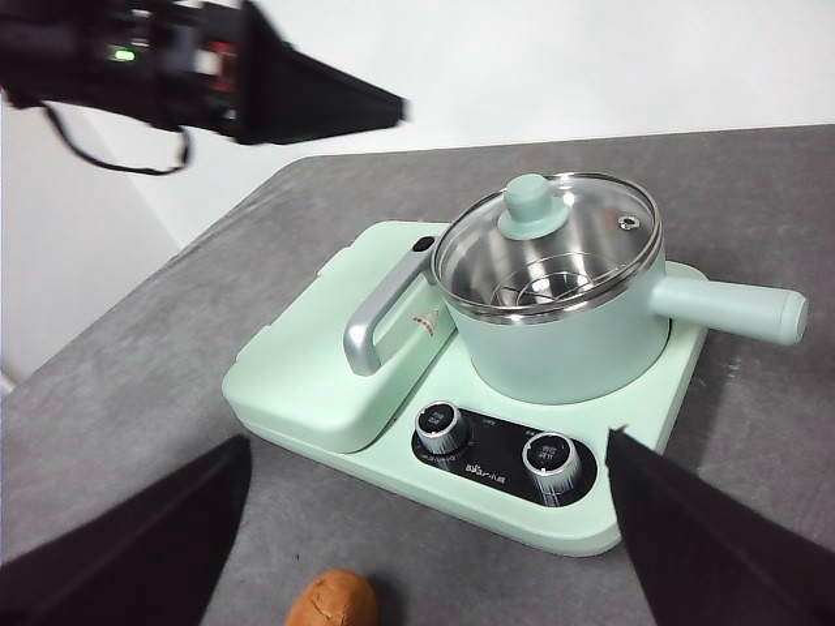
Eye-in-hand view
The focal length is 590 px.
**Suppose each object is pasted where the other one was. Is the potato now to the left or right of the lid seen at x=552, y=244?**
right

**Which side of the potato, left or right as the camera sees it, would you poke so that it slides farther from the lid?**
right

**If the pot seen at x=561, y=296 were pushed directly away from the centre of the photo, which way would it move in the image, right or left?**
right

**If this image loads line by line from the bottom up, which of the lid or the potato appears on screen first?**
the potato

